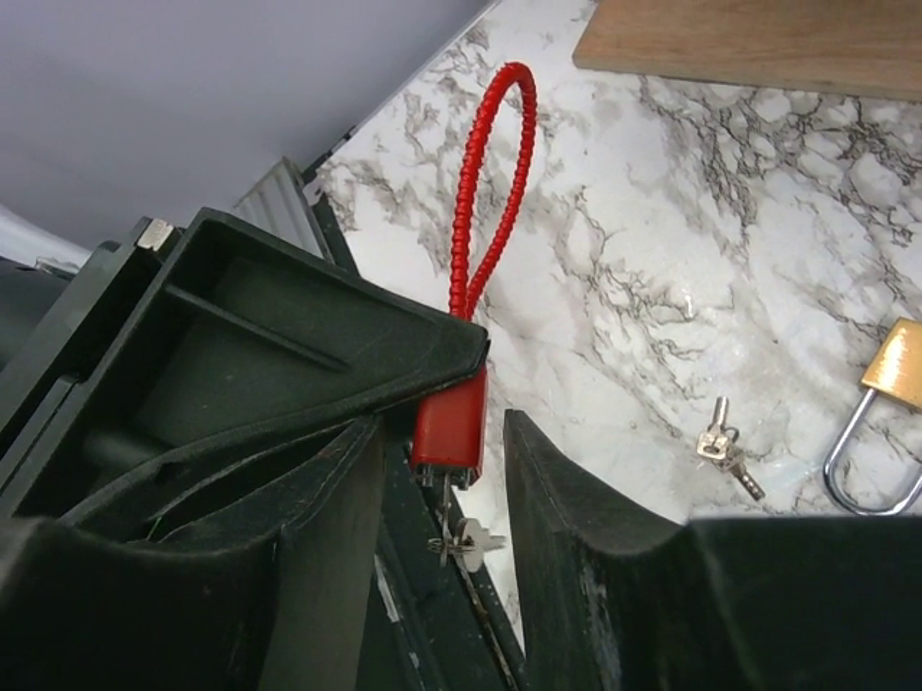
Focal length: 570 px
### In this image, how far are the gripper's fingertips from the brass padlock at (895, 370)? In cm, please. Digits only.
30.5

